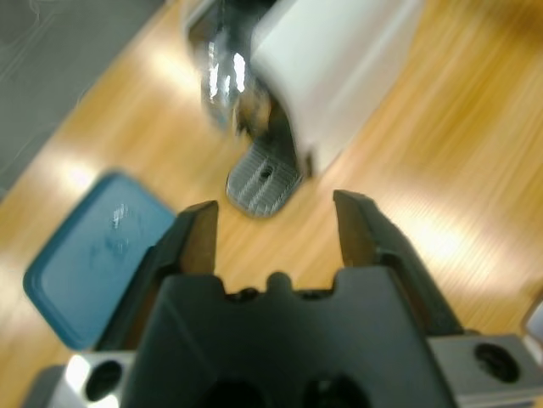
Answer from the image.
In this photo, of the spot at <2, 237> and the spot at <20, 134>, the one closer to the camera is the spot at <2, 237>.
Out of the spot at <96, 224> and the spot at <28, 86>, the one further from the camera is the spot at <28, 86>.
The segment joining the spot at <14, 359> and the spot at <20, 134> has a length of 1.733m.
The spot at <197, 174> lies at roughly 0.364m from the camera.
